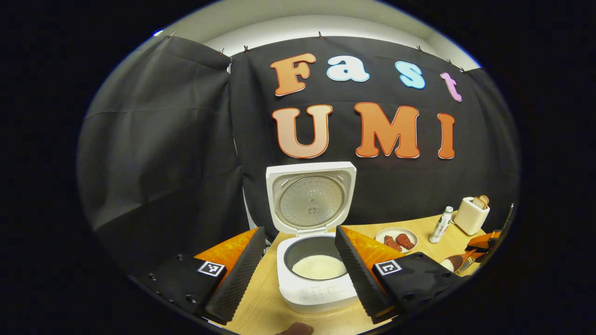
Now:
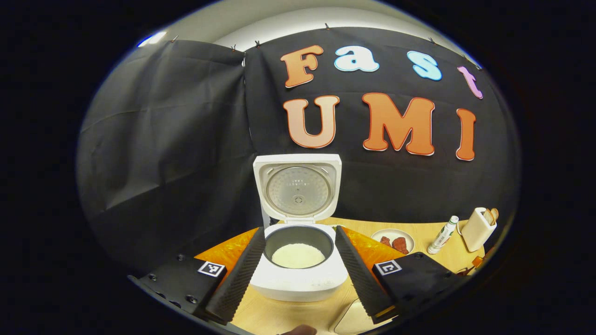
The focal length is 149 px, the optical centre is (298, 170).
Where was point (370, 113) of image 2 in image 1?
[362, 122]
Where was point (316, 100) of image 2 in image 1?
[309, 109]
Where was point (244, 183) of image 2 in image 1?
[232, 199]
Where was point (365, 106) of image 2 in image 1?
[357, 115]
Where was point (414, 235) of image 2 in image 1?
[413, 230]
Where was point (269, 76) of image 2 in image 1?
[257, 83]
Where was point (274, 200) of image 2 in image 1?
[286, 213]
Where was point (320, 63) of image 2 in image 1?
[312, 72]
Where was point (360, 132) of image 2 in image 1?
[352, 140]
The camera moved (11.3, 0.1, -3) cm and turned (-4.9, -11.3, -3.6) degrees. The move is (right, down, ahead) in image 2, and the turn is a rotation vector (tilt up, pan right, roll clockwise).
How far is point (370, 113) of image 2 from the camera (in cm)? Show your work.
Match in image 1: (362, 122)
Lens distortion: too large to triangulate
Depth ~ 55.5 cm
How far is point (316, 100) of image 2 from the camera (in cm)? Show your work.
Match in image 1: (309, 109)
Lens distortion: too large to triangulate
Depth ~ 66.1 cm
